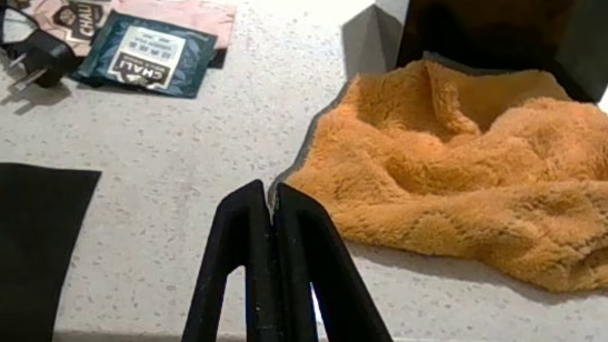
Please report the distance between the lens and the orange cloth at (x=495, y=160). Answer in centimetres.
I'd say 38.7 centimetres.
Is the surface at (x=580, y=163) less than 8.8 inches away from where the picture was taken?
Nope.
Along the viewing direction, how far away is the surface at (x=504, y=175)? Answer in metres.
It's 0.385 metres away.
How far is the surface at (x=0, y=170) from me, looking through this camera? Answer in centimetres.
36.6 centimetres, roughly.
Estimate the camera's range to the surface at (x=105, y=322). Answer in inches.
Roughly 11.5 inches from the viewpoint.
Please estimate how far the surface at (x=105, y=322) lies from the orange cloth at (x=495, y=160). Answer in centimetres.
Around 21.3 centimetres, point to point.
